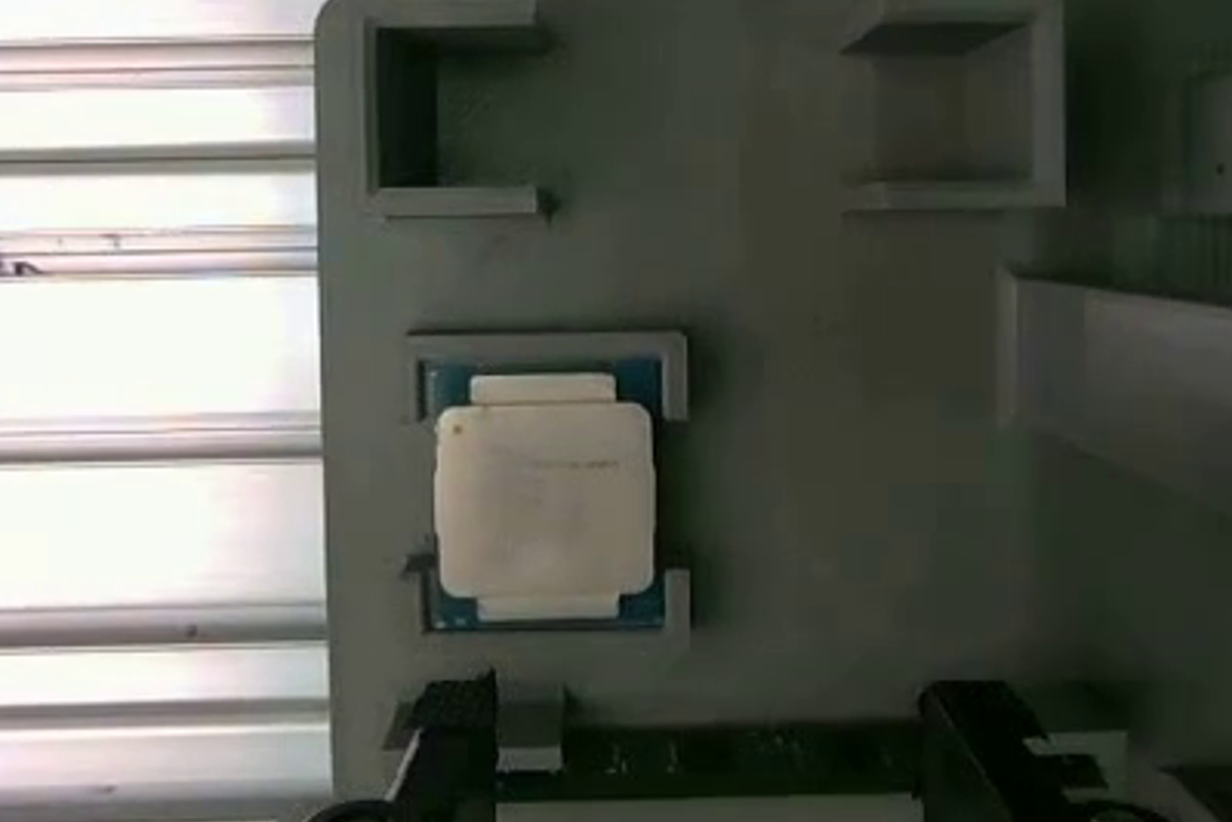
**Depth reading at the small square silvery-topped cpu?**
approximately 9.4 in

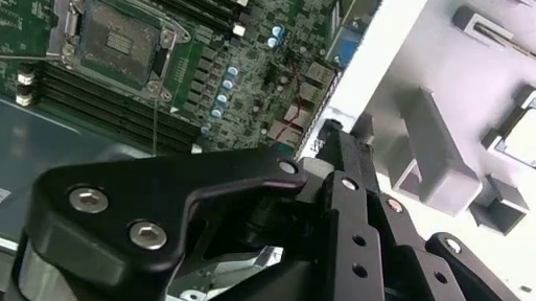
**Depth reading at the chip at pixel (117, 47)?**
approximately 13.1 in

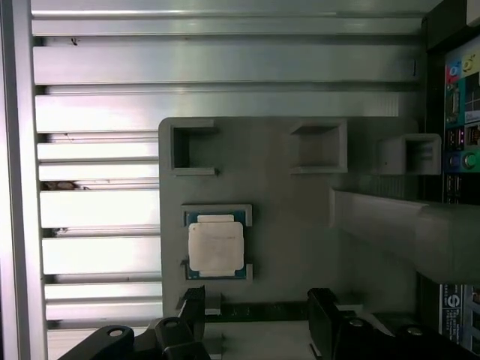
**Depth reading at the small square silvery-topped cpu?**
approximately 9.1 in

